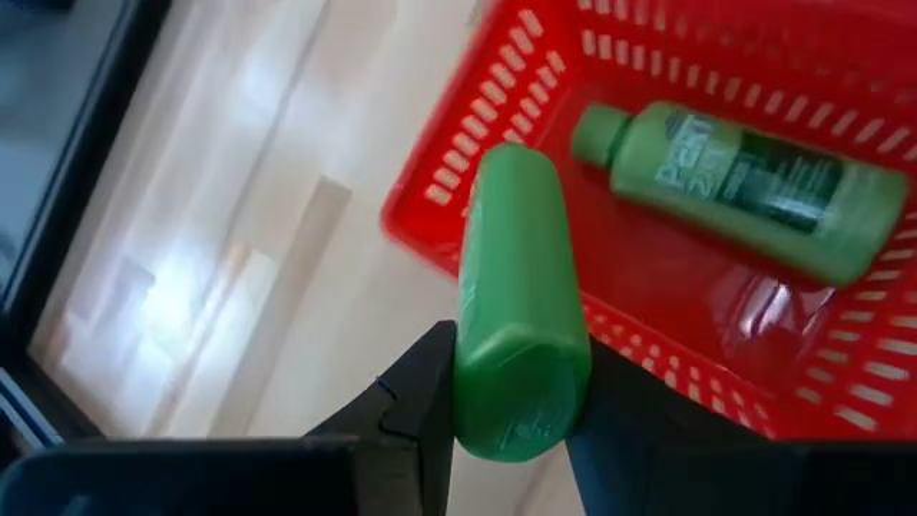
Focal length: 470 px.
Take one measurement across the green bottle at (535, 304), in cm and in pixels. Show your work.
True size ≈ 2.4 cm
Edge pixels: (459, 299), (580, 307)
Size in the image = √((580 − 459)² + (307 − 299)²) = 121 px
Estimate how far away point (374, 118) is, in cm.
26.9
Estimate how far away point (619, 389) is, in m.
0.073
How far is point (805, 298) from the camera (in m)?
0.176
